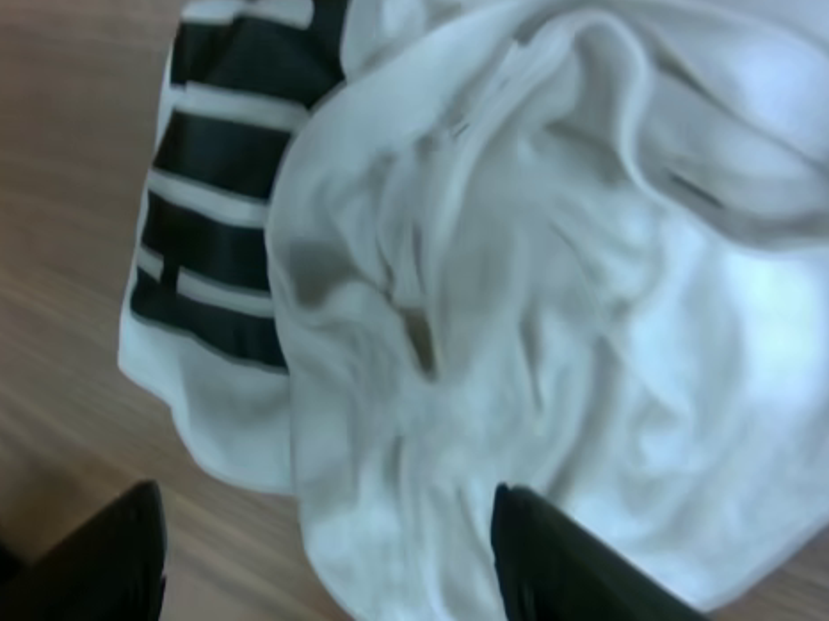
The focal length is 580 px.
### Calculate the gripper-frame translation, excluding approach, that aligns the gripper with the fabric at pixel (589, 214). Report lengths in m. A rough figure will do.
Right: 0.06 m, up: 0.03 m.

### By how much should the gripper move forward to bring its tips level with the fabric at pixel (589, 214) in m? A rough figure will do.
0.06 m.

